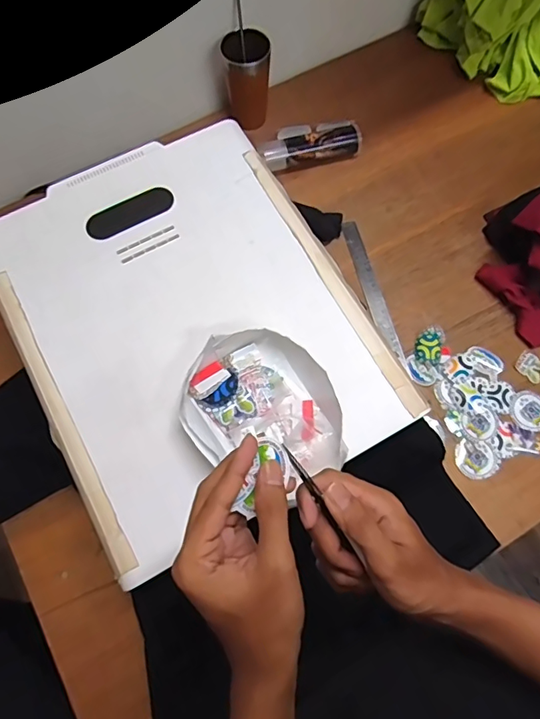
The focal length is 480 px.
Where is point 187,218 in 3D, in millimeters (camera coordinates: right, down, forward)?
(-111, -189, 649)

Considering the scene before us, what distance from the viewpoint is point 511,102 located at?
0.925m

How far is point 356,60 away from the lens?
3.100 feet

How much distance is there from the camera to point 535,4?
0.848 m

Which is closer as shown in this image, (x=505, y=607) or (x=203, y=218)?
(x=505, y=607)

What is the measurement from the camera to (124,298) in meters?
0.614

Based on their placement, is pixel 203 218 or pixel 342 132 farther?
pixel 342 132

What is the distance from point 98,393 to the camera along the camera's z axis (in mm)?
570

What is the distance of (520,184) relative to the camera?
85.5 centimetres

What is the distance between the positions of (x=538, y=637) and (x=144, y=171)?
675 mm

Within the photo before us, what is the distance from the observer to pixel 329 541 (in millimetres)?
348

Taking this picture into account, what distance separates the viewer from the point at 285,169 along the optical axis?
0.865 m

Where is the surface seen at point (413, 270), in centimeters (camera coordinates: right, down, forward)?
(24.4, -15.0, 81.5)

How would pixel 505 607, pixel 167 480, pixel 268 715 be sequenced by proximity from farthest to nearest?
pixel 167 480, pixel 505 607, pixel 268 715

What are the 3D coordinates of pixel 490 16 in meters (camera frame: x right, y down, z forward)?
(0.392, -0.610, 0.856)

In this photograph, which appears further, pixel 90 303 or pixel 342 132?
pixel 342 132

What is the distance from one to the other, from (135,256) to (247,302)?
6.43 inches

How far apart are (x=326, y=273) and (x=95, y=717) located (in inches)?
24.80

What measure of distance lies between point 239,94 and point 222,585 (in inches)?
32.42

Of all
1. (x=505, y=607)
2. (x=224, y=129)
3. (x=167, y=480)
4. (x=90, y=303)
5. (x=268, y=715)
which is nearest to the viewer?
(x=268, y=715)

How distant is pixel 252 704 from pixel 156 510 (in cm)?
27.3

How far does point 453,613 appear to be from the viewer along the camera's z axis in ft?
1.106

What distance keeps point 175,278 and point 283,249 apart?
0.145m
